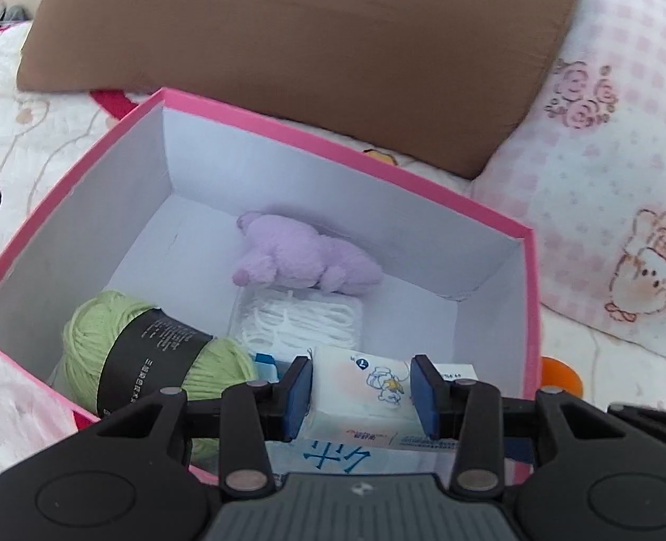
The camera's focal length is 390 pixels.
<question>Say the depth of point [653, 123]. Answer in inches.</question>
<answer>10.7 inches.</answer>
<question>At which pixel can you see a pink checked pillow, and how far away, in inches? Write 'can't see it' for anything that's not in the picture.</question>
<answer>[645, 185], 11.5 inches</answer>
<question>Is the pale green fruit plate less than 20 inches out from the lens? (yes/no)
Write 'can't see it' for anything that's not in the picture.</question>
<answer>can't see it</answer>
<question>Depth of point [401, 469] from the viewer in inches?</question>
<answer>Looks like 9.1 inches.</answer>
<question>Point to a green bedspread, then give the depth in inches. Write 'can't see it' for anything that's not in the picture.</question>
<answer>can't see it</answer>
